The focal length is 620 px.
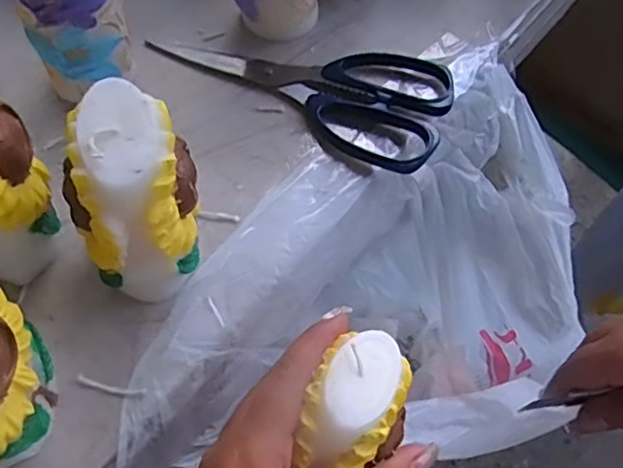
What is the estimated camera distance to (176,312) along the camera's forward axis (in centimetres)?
29.5

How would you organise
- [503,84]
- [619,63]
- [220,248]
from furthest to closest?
[619,63], [503,84], [220,248]

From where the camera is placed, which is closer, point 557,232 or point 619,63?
point 557,232

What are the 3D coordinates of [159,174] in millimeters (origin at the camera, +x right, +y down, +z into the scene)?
(-57, -22, 231)

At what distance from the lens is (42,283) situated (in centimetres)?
30.0

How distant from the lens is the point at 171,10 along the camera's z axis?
400mm

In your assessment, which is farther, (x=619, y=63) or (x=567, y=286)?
(x=619, y=63)

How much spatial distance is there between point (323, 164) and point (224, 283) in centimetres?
8.5

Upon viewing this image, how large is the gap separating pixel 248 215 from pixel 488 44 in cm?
19.1

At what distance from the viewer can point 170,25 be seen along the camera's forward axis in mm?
392

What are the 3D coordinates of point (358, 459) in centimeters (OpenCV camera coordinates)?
(1.9, 9.2, 25.2)

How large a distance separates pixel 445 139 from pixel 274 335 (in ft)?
0.514

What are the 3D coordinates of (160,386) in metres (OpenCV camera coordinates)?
(-0.068, 0.069, 0.278)

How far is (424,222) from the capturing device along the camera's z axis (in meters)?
0.404

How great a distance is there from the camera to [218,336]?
293 millimetres

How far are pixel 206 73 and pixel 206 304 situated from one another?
0.484ft

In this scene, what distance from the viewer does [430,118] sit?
356mm

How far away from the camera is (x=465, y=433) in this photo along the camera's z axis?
36.4 cm

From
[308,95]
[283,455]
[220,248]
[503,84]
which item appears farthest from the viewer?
[503,84]

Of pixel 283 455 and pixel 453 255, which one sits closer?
pixel 283 455

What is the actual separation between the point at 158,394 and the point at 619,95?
0.575 m

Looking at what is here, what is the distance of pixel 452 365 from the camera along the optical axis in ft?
1.691

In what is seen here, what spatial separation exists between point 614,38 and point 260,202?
48.8 cm
